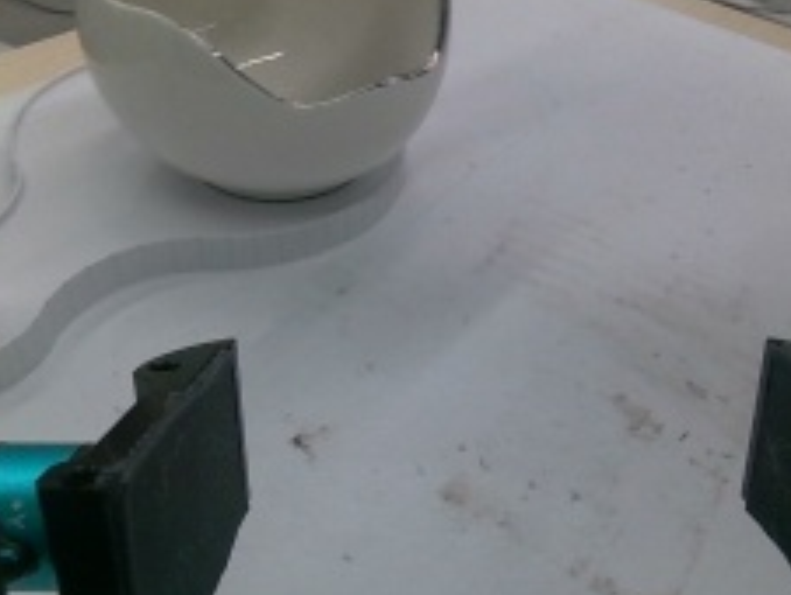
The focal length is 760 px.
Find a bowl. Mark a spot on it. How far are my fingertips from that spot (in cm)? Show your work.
Where the fingertips would meet: pixel (495, 432), depth ≈ 11.4 cm
Bowl: pixel (267, 61), depth ≈ 33.6 cm
Forward = object depth - fingertip depth = 33.6 - 11.4 = 22.2 cm
Right of the fingertips ≈ -8.2 cm
Down from the fingertips ≈ -15.0 cm
Straight-line distance = sqrt(forward^2 + right^2 + down^2) = sqrt(22.2^2 + (-8.2)^2 + (-15.0)^2) = 28.0 cm
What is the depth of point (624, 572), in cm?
22.3
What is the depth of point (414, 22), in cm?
30.2
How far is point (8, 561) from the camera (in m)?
0.07
